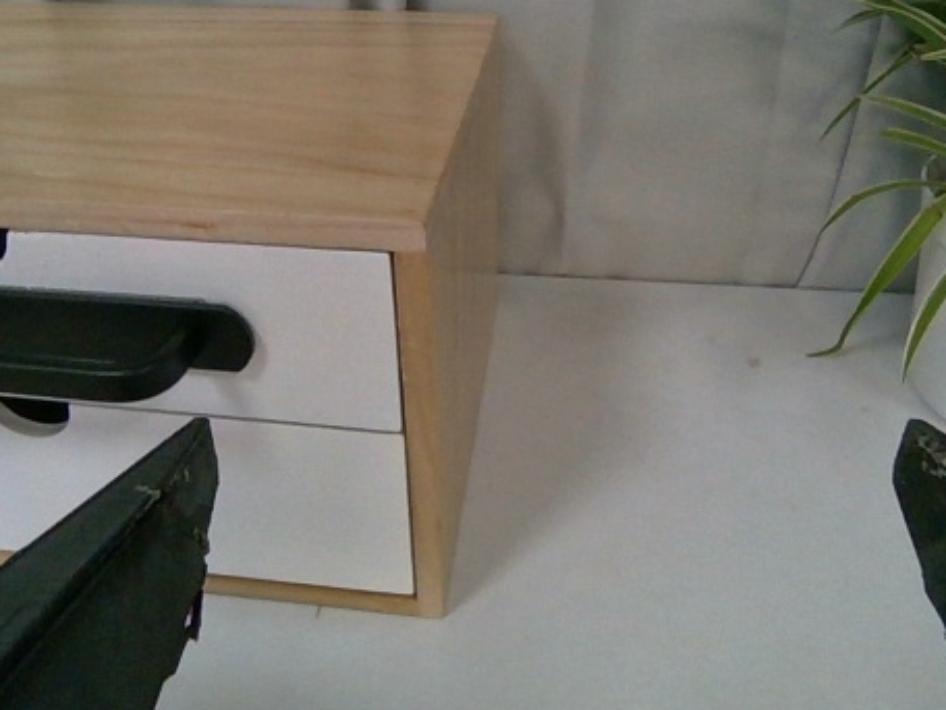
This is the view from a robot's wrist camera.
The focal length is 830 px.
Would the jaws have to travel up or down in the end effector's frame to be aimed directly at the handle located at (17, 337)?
down
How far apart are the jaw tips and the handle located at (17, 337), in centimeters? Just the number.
24.8
